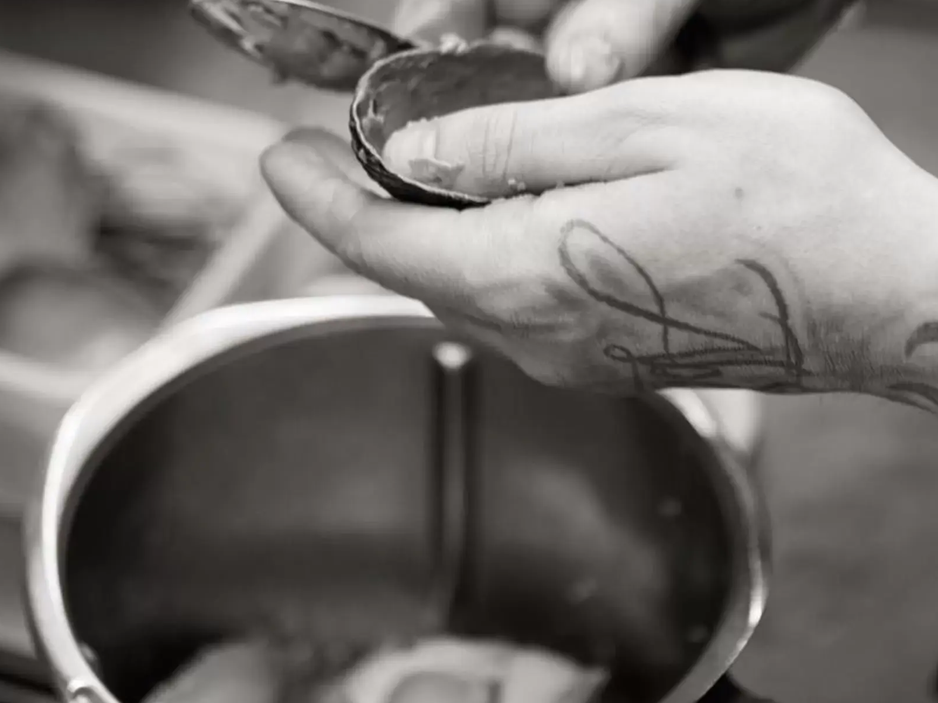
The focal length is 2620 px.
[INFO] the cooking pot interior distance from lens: 69.9 cm
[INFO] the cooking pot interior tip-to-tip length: 17.2 cm
